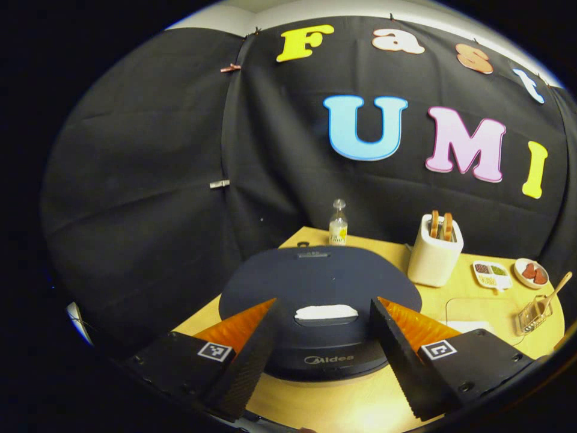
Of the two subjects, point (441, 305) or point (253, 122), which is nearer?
point (441, 305)

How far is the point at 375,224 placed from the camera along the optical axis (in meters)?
0.69

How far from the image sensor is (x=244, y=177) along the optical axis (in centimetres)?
85.6

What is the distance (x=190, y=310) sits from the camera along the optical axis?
740mm

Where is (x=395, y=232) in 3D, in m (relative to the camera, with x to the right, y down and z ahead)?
(0.416, 0.071, 0.663)

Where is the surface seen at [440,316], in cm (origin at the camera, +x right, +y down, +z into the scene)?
(34.9, 27.8, 29.2)

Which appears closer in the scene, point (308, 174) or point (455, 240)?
point (455, 240)

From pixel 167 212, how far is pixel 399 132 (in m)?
0.95

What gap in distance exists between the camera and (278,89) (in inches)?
27.55

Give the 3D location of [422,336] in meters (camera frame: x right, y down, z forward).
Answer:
(0.070, 0.077, 0.067)

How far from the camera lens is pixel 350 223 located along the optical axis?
0.74 metres

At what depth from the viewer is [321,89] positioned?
0.63 meters

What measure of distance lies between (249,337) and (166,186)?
0.75 meters

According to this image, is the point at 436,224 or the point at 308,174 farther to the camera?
the point at 308,174

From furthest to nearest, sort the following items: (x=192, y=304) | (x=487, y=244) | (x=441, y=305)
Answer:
(x=192, y=304), (x=487, y=244), (x=441, y=305)

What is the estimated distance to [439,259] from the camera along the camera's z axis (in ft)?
1.17

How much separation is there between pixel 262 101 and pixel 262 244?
768mm

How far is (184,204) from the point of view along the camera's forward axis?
2.378 ft

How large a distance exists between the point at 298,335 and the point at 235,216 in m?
0.84

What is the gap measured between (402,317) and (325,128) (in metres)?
0.75

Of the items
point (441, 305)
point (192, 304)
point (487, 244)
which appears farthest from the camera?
point (192, 304)

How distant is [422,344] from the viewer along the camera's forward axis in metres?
0.06

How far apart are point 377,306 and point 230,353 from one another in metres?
0.11
